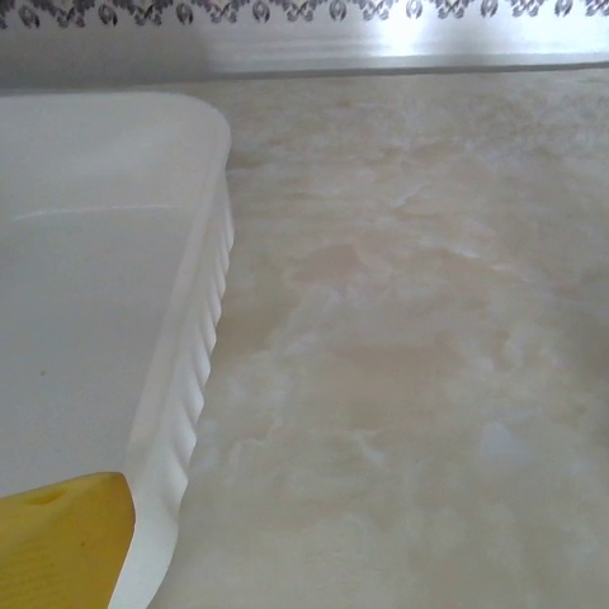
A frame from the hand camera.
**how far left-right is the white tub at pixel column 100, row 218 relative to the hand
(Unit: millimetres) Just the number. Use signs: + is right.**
-148

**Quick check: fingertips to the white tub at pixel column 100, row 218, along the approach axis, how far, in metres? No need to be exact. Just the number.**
0.19

